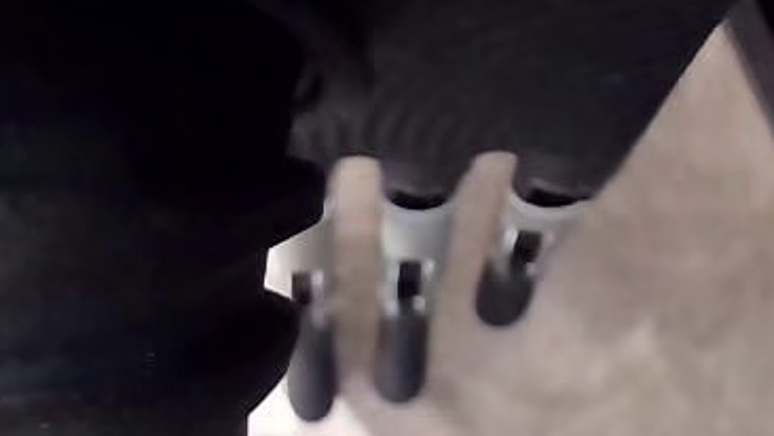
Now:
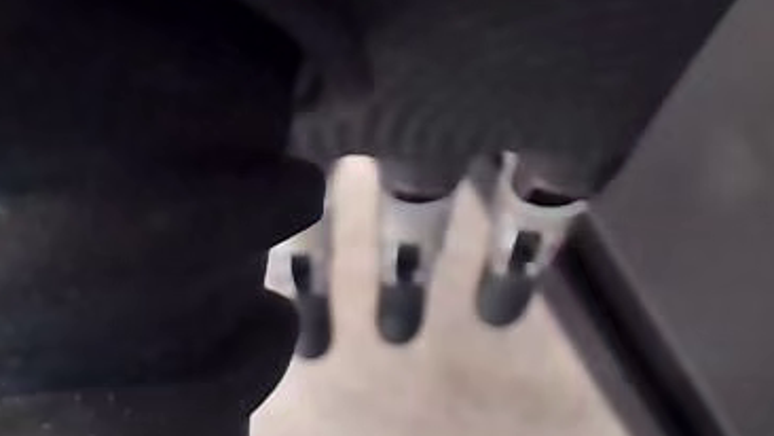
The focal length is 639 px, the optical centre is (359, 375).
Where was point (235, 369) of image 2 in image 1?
on the gripper
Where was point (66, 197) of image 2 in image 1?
on the gripper
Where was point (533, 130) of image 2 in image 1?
on the gripper
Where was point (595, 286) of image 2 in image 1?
out of view
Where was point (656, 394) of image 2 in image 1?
out of view
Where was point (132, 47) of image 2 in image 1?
on the gripper
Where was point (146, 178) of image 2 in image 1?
on the gripper
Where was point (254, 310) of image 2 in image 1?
on the gripper
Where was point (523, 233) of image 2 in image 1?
on the gripper
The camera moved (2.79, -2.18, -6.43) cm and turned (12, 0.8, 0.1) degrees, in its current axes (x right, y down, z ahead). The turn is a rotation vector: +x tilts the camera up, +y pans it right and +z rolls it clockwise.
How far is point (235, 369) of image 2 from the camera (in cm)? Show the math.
In image 1: it moves with the camera, so can't triangulate
Estimated depth: about 6.4 cm
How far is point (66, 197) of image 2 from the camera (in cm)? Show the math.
In image 1: it moves with the camera, so can't triangulate
Estimated depth: about 4.6 cm
